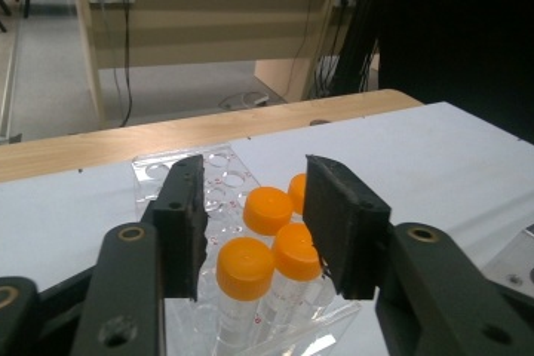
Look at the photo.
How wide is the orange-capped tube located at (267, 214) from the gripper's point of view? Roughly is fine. ~2 centimeters
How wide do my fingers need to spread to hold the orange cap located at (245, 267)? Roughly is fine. ~2 centimeters
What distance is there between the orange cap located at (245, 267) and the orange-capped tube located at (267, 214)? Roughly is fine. ~3 centimeters
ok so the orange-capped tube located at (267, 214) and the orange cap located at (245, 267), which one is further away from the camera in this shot the orange-capped tube
